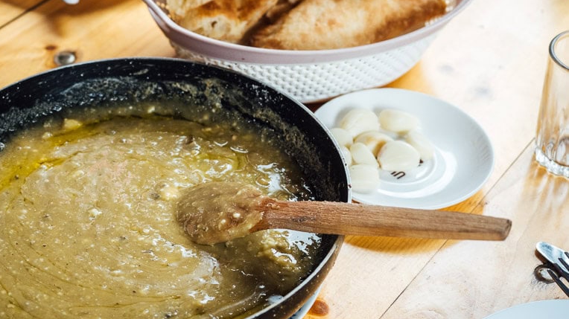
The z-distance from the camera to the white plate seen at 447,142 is 75 cm.
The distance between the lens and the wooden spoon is 61 cm.
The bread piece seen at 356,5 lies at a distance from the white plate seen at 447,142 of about 12 cm.
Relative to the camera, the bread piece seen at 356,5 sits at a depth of 76 cm.
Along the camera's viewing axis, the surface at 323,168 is 68 cm out.
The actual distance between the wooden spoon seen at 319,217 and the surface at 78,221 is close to 16 cm.
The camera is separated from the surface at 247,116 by 73 cm.
